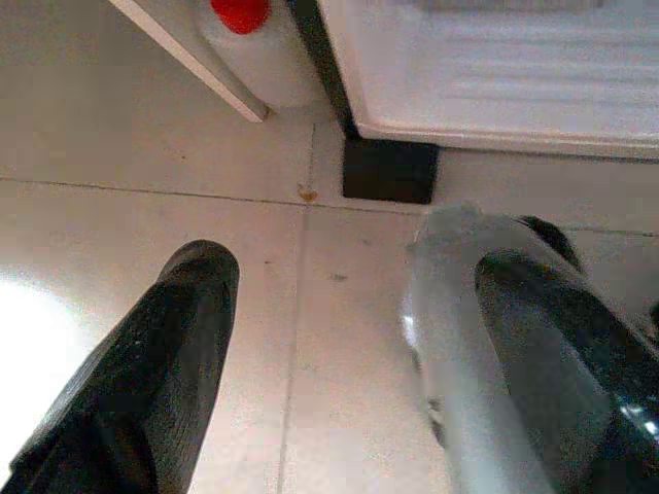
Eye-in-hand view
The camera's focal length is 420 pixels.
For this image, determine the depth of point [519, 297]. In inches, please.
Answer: 3.1 inches or so.
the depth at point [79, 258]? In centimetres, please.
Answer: The depth is 61.5 centimetres.
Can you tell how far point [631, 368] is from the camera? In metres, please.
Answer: 0.058 metres, roughly.
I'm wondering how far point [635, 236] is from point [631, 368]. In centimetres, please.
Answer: About 50.4 centimetres apart.
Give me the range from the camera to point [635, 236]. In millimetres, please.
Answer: I'd say 463 millimetres.
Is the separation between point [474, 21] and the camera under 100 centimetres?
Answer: Yes.
